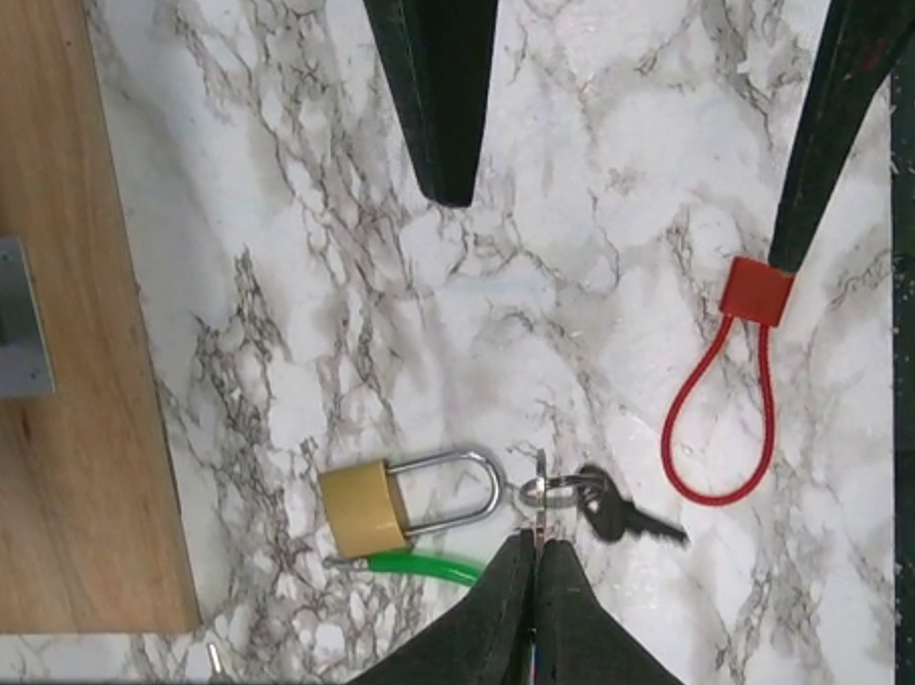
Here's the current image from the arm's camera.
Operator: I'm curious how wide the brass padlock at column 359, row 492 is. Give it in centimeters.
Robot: The brass padlock at column 359, row 492: about 4.7 cm.
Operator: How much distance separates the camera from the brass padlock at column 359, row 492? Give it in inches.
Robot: 19.2 in or so.
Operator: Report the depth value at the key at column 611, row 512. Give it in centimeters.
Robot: The depth is 47.4 cm.
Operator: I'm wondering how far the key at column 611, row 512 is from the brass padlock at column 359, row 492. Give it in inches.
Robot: Just about 6.2 in.
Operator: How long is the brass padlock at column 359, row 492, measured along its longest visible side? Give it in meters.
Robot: close to 0.114 m
